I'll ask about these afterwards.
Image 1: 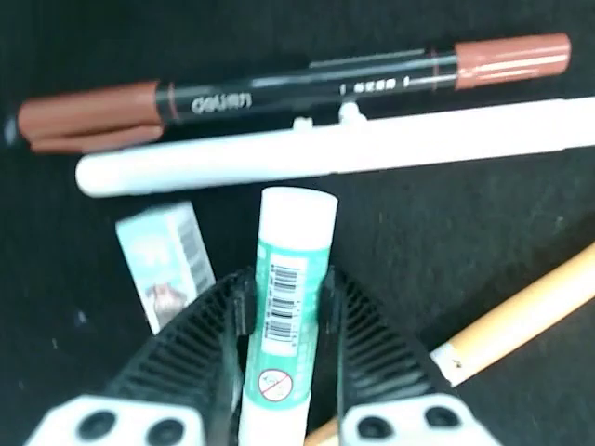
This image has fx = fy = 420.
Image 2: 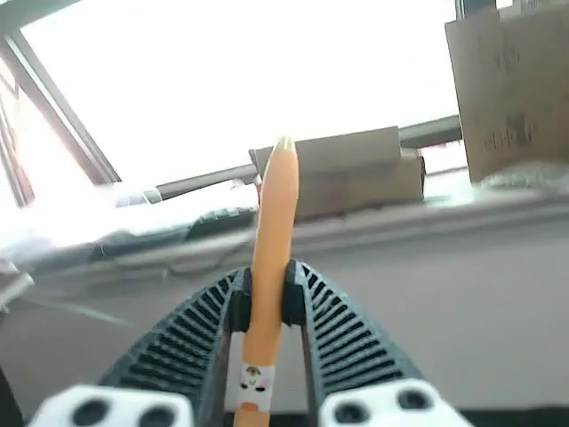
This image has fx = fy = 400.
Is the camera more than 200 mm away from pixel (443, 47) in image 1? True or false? False
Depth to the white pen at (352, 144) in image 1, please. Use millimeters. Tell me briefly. Approximately 112 mm.
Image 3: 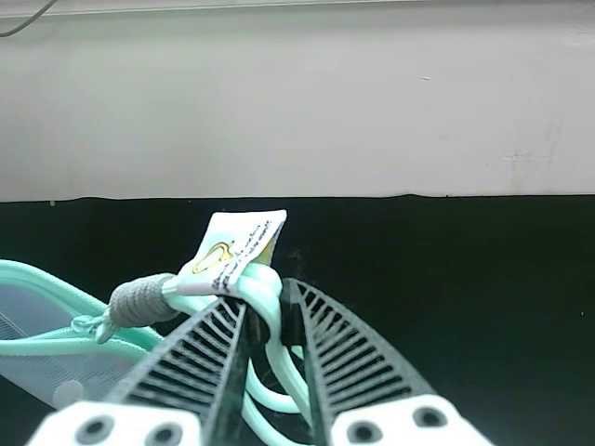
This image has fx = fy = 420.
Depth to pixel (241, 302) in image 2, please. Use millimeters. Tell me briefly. 123 mm.
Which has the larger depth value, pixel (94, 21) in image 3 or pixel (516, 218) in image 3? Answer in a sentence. Pixel (516, 218) in image 3 is deeper.
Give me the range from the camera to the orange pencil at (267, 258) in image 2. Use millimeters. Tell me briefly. About 133 mm.
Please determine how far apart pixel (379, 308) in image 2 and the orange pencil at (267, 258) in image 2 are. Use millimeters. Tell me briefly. Just about 369 mm.
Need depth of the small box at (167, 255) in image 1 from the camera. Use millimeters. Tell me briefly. Looks like 126 mm.
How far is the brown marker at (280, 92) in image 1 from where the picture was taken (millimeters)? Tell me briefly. 113 mm or so.
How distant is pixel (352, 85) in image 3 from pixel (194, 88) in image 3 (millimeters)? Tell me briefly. Straight line: 164 mm.
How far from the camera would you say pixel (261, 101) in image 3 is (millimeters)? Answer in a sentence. Pixel (261, 101) in image 3 sits about 443 mm away.
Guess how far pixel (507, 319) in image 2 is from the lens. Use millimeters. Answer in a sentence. It's roughly 435 mm from the lens.
